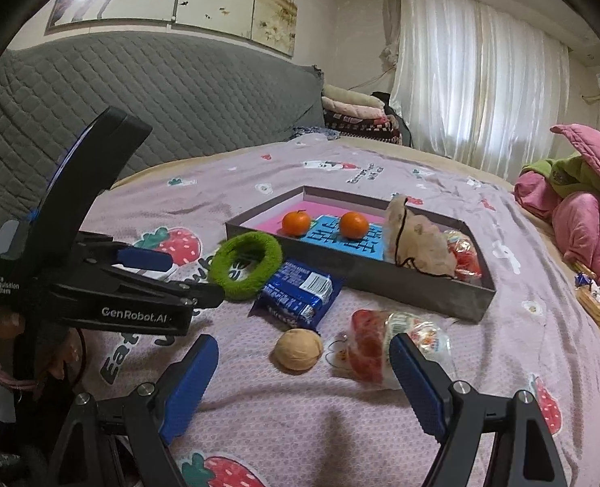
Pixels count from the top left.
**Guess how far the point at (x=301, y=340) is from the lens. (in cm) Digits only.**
16.0

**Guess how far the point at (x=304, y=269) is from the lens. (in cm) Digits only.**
22.7

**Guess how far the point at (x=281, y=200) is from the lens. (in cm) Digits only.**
40.5

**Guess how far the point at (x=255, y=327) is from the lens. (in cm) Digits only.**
19.8

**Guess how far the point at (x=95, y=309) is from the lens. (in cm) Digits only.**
7.9

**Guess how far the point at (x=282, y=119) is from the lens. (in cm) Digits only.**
134.3

